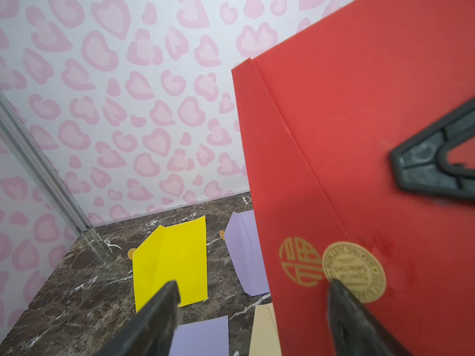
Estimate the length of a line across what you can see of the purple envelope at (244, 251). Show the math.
Real size ≈ 20.1 cm
Opposite edges: (236, 212), (253, 296)
Size in the image = √((253 - 236)² + (296 - 212)²) = 86 px
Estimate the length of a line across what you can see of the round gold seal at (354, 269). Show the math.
Real size ≈ 1.7 cm
Opposite edges: (345, 285), (368, 250)
Size in the image = √((368 - 345)² + (285 - 250)²) = 42 px
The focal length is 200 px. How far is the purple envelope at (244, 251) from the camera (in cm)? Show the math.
Depth = focal length × real size / size in the image = 200 × 20.1 / 86 = 46.7 cm
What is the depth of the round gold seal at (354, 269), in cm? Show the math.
Depth = focal length × real size / size in the image = 200 × 1.7 / 42 = 8.1 cm
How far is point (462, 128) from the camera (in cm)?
7.0
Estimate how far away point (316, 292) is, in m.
0.092
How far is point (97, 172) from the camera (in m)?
0.545
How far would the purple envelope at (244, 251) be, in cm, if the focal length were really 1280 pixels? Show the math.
Depth = focal length × real size / size in the image = 1280 × 20.1 / 86 = 299.2 cm
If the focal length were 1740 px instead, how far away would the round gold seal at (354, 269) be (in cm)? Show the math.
Depth = focal length × real size / size in the image = 1740 × 1.7 / 42 = 70.4 cm
